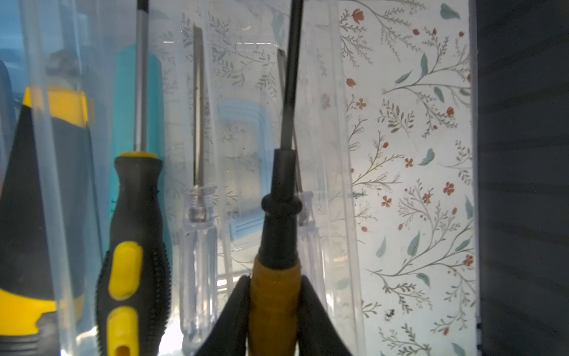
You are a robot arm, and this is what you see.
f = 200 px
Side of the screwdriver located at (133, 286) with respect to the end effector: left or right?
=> The answer is left.
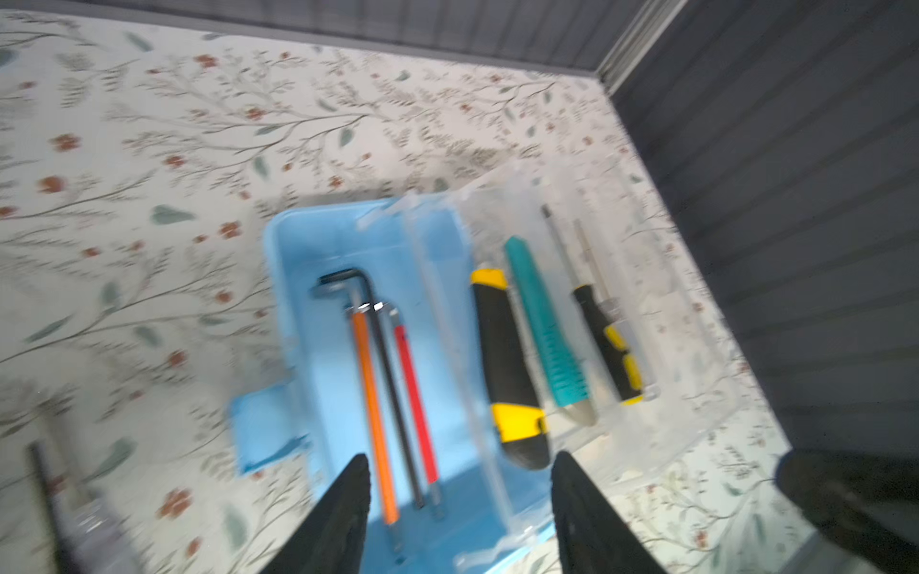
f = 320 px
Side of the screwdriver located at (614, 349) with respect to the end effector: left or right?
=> The answer is right.
